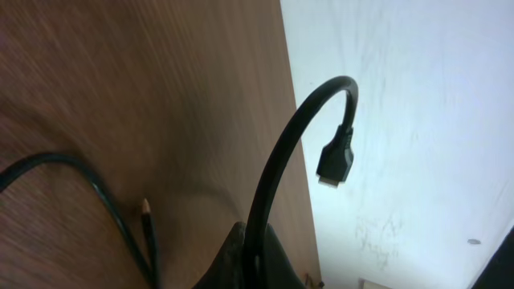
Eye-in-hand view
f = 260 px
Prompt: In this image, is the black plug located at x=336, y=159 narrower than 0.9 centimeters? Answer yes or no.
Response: no

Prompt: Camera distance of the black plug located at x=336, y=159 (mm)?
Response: 184

